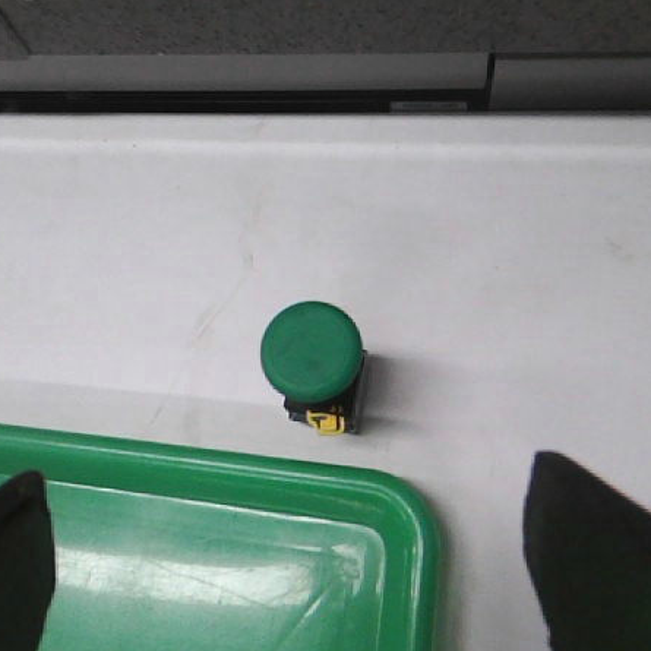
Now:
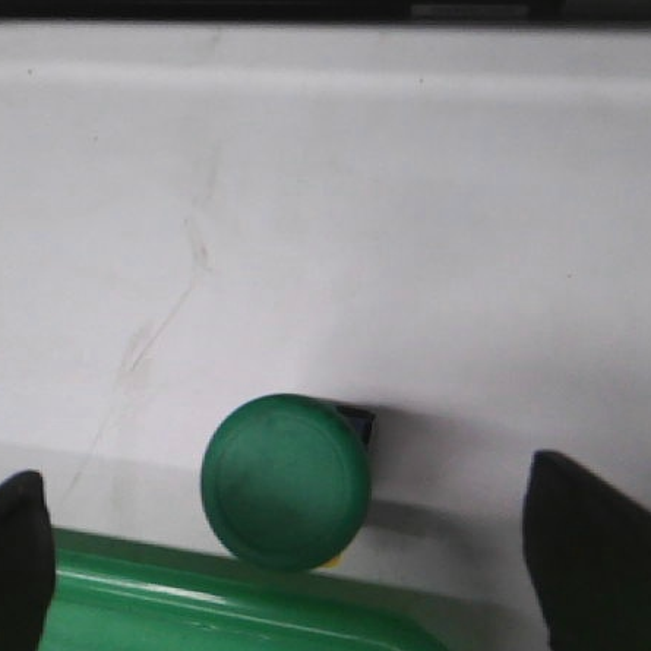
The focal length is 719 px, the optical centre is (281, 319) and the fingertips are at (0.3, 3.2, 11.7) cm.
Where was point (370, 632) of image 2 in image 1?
[365, 479]
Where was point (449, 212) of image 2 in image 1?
[417, 230]
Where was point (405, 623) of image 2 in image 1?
[390, 475]
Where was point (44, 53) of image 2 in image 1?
[144, 134]
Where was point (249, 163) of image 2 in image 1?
[283, 201]
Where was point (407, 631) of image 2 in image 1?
[391, 478]
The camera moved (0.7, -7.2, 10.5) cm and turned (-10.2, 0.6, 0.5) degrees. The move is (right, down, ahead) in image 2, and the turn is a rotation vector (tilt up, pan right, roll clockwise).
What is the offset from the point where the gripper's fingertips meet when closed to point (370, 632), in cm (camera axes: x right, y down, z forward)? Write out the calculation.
In image 1: (365, 479)
Lens distortion: small
Corrected for the turn = (365, 479) rotated by (10.2, -0.6, -0.5) degrees = (356, 348)
Shift in y = 348 - 632 = -284 px
Pixels from centre = 348 - 319 = 29 px
Depth = (focal length × move down - pixels from centre × move ahead) / shift = (719 × (-7.2) - 29 × 10.5) / (-284) = (-5176.8 - 304.5) / (-284) = -5481.3 / (-284) = 19.3 cm
Right of the camera = (x - centre x) × depth / focal length = (370 - 281) × 19.3 / 719 = 2.4 cm
Down from the camera = (y - centre y) × depth / focal length = (632 - 319) × 19.3 / 719 = 8.4 cm
Offset = (right, down, depth) - fingertips = (2.4, 8.4, 19.3) - (0.3, 3.2, 11.7) = (2.1, 5.2, 7.6) cm
Between the fingers? no
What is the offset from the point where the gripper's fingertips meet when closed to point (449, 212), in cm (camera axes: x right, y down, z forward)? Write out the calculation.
In image 1: (417, 230)
Lens distortion: small
Corrected for the turn = (417, 230) rotated by (10.2, -0.6, -0.5) degrees = (413, 95)
Shift in y = 95 - 212 = -117 px
Pixels from centre = 95 - 319 = -224 px
Depth = (focal length × move down - pixels from centre × move ahead) / shift = (719 × (-7.2) - (-224) × 10.5) / (-117) = (-5176.8 - (-2352)) / (-117) = -2824.8 / (-117) = 24.1 cm
Right of the camera = (x - centre x) × depth / focal length = (449 - 281) × 24.1 / 719 = 5.6 cm
Down from the camera = (y - centre y) × depth / focal length = (212 - 319) × 24.1 / 719 = -3.6 cm
Offset = (right, down, depth) - fingertips = (5.6, -3.6, 24.1) - (0.3, 3.2, 11.7) = (5.3, -6.8, 12.4) cm
Between the fingers? no
